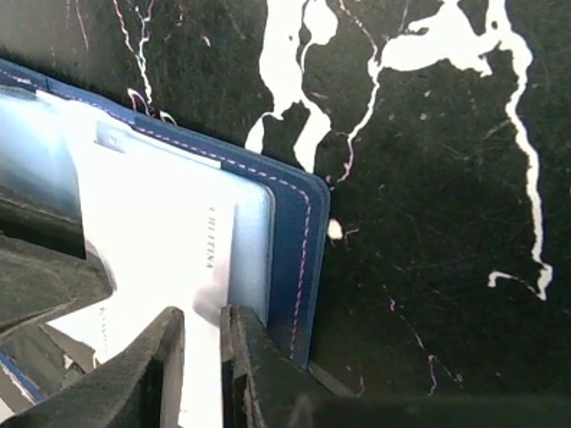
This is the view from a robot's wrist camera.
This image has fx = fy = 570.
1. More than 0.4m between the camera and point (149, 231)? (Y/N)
N
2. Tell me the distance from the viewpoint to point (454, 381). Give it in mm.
Somewhere near 121mm.
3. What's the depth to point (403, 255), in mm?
Point (403, 255) sits about 118mm away.
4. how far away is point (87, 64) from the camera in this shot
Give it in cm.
Around 16.1cm.
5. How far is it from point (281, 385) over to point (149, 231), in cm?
7.8cm
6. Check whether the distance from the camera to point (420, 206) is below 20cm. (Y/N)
Y
